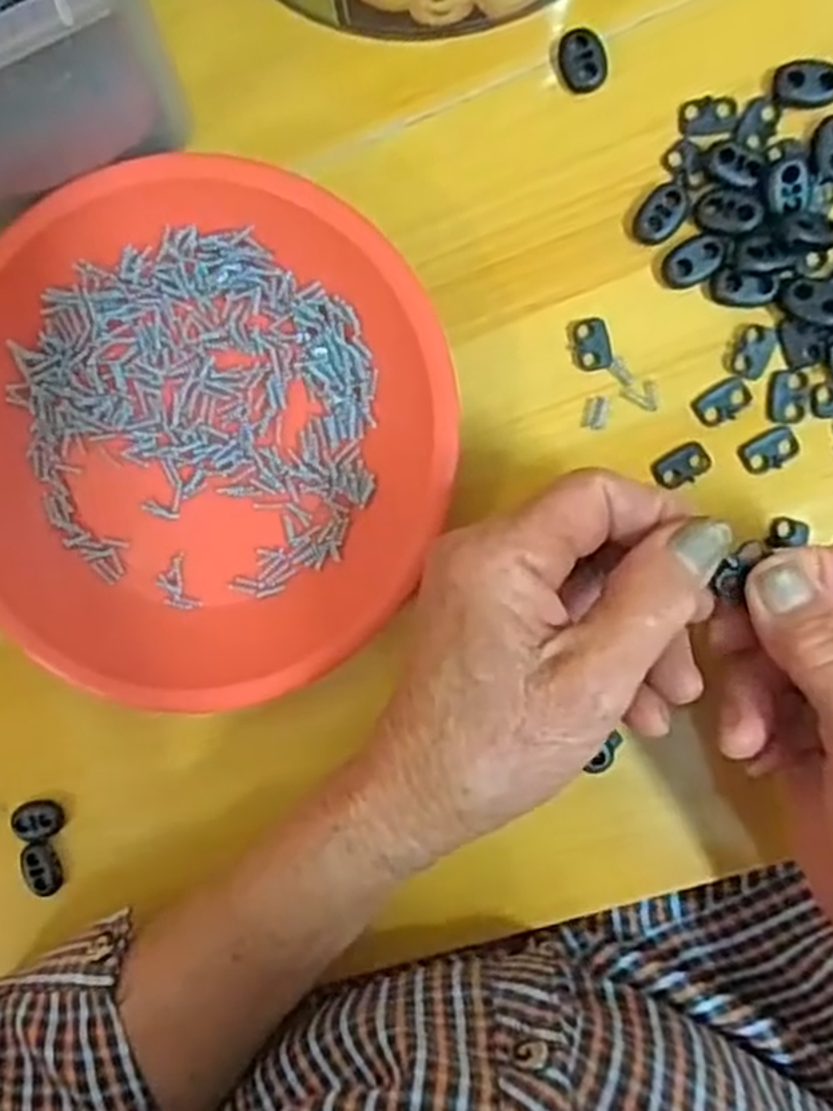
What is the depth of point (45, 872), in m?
0.380
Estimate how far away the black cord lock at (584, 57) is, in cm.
32.9
